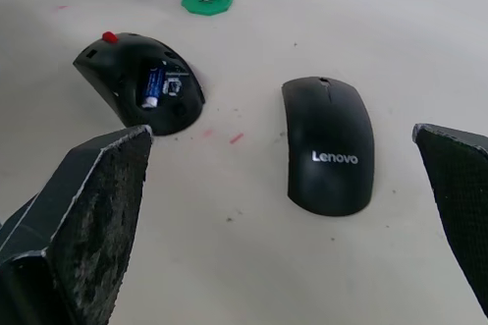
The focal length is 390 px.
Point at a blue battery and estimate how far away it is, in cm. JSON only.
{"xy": [155, 76], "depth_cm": 25.4}
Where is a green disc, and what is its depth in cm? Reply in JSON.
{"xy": [192, 3], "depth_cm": 36.6}
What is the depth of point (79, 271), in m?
0.062
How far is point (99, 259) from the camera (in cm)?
6.9
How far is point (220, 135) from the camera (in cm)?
26.4
